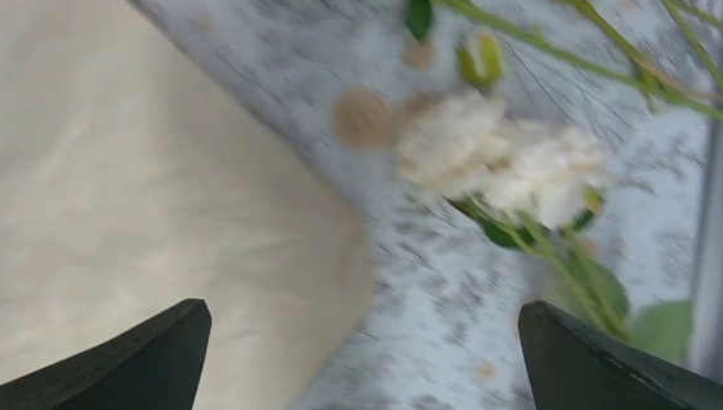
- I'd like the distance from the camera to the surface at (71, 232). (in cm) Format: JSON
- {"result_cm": 31.8}
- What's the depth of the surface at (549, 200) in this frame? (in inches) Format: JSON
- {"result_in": 11.9}
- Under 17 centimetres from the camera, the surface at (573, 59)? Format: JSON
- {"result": false}
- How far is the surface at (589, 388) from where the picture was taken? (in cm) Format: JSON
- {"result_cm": 10.0}
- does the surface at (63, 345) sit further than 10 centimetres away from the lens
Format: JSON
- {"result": true}
